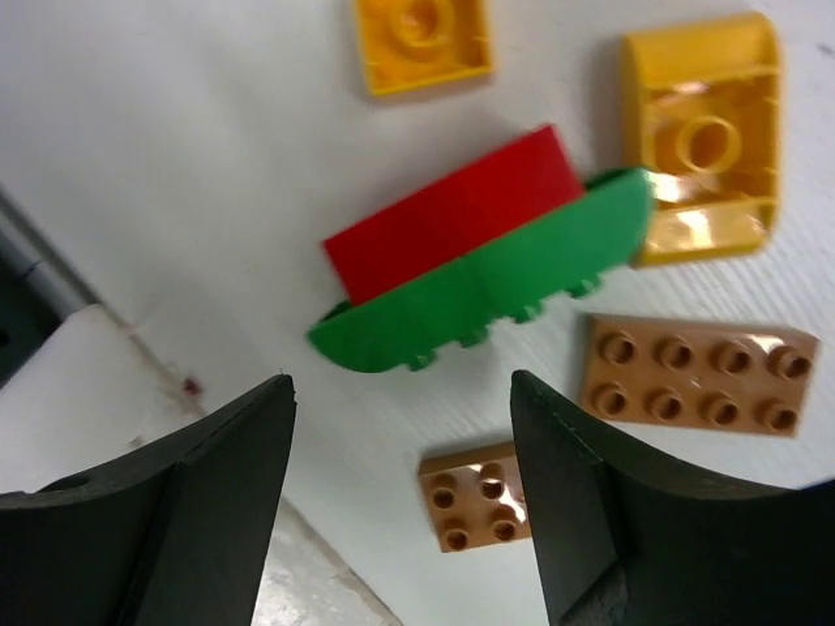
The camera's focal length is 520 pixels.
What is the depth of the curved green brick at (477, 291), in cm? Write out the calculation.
True size ≈ 8.8 cm
Opposite edges: (335, 362), (651, 206)
Apparent size = √((651 - 335)² + (362 - 206)²) = 352 px
Distance = focal length × true size / apparent size = 520 × 8.8 / 352 = 13.0 cm
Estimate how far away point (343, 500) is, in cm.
18.4
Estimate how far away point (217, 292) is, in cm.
17.0
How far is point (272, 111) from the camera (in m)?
0.153
